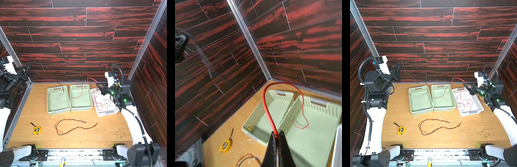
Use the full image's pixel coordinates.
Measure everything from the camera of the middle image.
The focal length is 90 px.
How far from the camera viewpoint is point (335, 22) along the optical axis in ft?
0.92

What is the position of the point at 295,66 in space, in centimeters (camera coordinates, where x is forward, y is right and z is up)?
(57.8, 24.8, 10.6)

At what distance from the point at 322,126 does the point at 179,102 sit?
0.86 metres

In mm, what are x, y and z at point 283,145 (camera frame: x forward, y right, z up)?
(70, 20, -45)

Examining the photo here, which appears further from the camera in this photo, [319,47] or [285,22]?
[285,22]

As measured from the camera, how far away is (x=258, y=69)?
95.4cm

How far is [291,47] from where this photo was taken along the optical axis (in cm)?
51.1

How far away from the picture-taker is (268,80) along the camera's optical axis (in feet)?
3.32

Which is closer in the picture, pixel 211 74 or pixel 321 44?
pixel 321 44

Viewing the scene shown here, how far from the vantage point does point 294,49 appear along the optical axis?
501 mm

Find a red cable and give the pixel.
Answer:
(264,105)

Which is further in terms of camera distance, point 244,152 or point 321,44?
point 244,152

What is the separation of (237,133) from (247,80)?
1.419ft

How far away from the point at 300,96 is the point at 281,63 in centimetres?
29.9

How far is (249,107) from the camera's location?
31.24 inches

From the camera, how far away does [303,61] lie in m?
0.50

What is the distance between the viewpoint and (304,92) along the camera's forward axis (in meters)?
0.59

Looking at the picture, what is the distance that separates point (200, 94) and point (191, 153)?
0.37m
